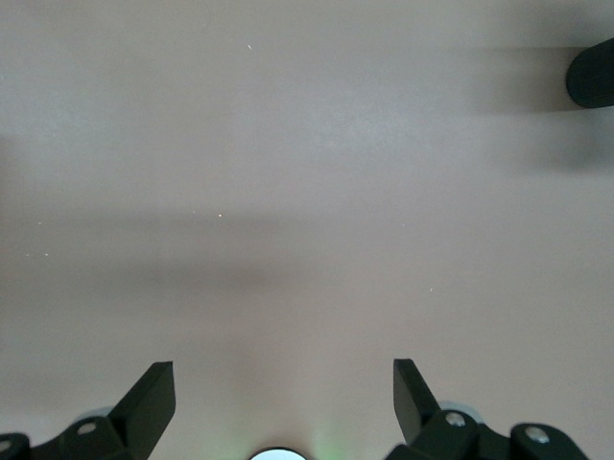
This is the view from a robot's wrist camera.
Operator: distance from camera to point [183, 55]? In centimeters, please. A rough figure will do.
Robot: 59
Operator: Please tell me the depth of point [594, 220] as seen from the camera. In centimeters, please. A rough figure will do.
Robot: 64
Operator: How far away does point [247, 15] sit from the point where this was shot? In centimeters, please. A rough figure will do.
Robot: 58
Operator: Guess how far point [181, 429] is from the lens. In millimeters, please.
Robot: 712
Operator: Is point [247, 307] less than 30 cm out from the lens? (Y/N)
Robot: N.
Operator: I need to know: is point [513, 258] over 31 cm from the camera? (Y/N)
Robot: Y.
